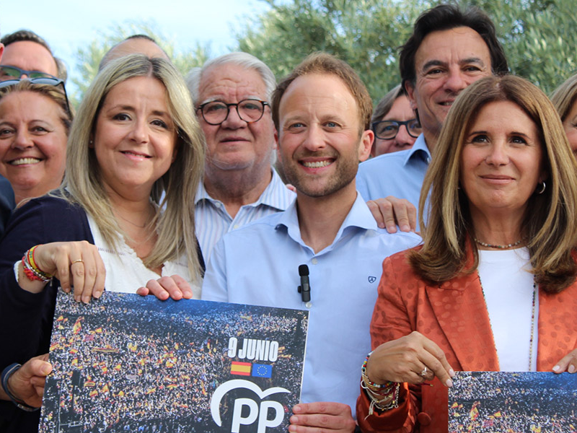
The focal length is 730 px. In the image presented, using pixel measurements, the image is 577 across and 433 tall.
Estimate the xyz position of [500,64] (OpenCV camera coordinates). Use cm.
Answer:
(150, -107, 525)

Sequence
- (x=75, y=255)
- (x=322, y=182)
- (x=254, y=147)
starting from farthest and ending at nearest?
(x=254, y=147)
(x=322, y=182)
(x=75, y=255)

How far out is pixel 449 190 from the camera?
3291 millimetres

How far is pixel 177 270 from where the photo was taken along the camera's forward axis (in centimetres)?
373

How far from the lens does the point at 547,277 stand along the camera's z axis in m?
3.11

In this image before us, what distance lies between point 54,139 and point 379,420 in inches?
127

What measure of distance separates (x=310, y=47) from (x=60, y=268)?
1325 cm

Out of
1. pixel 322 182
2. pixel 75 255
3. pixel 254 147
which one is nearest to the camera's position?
pixel 75 255

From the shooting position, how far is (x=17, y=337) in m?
3.06

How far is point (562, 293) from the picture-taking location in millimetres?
3088

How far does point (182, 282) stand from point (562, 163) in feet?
5.69

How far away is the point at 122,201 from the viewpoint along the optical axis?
3.88 meters

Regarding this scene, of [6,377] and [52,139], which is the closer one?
[6,377]

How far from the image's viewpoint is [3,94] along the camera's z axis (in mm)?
5060

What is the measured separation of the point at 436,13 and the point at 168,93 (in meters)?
2.34

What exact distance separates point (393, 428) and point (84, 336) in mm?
1295

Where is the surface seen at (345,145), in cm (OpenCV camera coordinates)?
(29, -36, 372)

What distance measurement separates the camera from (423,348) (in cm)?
273

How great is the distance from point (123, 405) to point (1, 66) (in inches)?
173

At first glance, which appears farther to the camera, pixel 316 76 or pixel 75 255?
pixel 316 76

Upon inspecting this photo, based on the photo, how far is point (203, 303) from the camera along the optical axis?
9.92 ft

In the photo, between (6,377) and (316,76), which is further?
(316,76)

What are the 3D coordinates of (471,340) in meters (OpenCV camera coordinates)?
(0.74, 0.50, 3.00)
